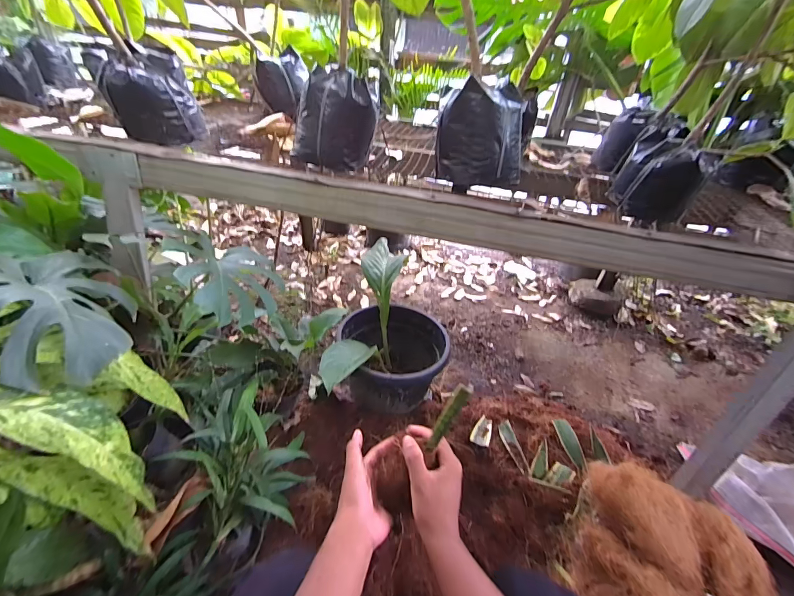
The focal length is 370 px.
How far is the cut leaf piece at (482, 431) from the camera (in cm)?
108.3
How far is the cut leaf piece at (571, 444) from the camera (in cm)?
107.2
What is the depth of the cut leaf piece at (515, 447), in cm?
105.4
